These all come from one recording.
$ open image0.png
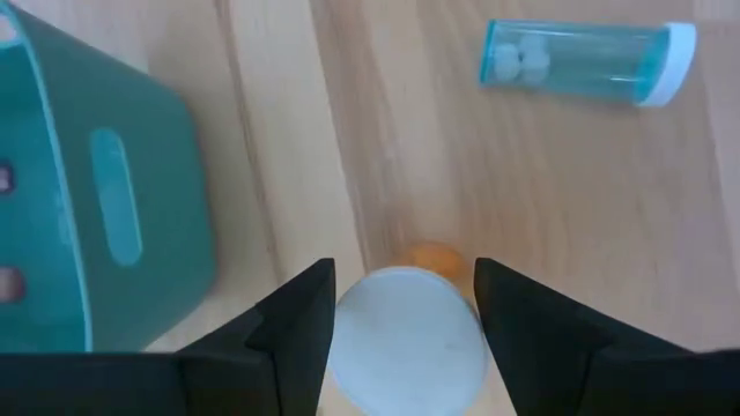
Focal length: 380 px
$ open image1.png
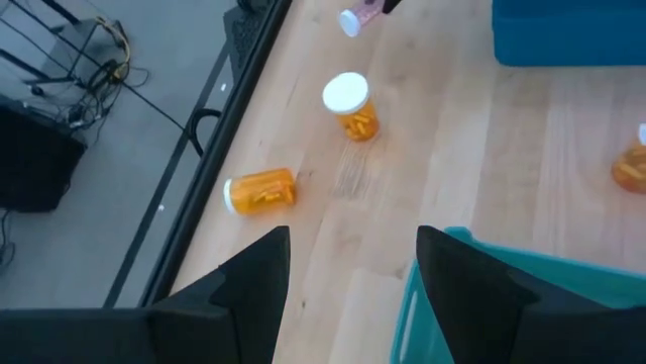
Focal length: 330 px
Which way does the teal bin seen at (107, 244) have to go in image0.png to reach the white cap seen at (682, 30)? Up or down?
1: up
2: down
1
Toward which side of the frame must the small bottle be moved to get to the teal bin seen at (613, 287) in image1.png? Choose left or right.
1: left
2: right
2
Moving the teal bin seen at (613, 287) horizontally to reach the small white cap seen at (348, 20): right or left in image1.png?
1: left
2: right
1
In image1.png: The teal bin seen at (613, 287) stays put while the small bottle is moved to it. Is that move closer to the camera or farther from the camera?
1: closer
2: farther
1
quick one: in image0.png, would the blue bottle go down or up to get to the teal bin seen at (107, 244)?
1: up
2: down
2
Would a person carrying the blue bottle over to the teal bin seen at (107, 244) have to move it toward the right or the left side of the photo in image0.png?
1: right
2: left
2
